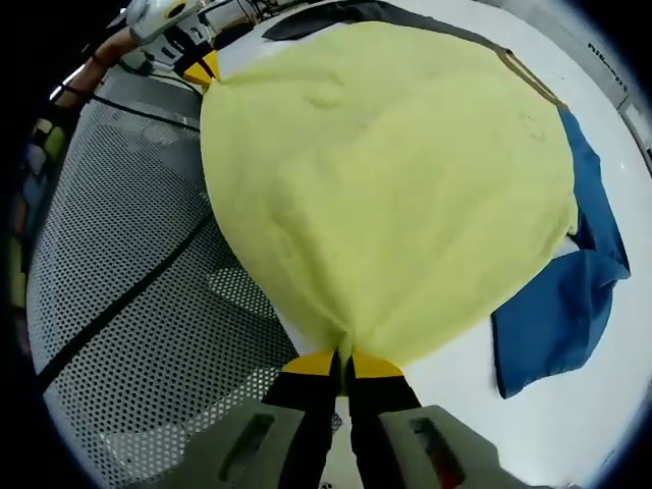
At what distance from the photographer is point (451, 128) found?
122mm

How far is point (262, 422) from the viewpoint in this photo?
0.162 feet

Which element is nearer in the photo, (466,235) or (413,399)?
(413,399)

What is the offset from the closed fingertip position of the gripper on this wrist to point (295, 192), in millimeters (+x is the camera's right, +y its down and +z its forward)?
(-38, -94, 2)

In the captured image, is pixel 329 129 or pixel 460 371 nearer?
pixel 460 371

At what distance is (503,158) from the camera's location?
11.5cm

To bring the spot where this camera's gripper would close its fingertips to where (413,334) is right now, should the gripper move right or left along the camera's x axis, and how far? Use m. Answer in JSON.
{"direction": "right", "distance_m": 0.031}

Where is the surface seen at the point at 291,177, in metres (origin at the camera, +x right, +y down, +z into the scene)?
(-0.030, -0.050, 0.132)

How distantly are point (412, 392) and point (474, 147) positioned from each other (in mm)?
158

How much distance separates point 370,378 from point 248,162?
158 millimetres

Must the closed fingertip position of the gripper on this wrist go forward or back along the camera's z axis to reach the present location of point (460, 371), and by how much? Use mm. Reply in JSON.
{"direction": "back", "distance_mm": 26}

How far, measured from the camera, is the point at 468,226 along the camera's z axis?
11.6 cm

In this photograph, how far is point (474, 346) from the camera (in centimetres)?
10.3

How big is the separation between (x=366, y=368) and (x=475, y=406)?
0.095 meters

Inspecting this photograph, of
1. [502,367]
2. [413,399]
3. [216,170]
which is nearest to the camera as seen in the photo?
[413,399]

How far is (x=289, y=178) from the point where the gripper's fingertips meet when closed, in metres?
0.113

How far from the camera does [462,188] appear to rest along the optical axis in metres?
0.119

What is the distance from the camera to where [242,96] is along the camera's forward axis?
162 millimetres

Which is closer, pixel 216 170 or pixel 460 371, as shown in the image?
pixel 460 371

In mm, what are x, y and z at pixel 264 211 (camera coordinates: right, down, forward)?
(-47, -28, 130)

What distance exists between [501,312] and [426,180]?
0.097m

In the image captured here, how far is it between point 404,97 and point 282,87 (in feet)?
0.375

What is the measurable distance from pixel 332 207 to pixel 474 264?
0.094 meters

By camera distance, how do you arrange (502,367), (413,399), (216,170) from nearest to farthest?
(413,399)
(502,367)
(216,170)

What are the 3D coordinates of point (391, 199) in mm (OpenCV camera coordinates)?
(32, -33, 124)

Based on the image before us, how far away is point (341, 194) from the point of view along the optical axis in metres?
0.127

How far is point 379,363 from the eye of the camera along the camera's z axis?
0.090 meters
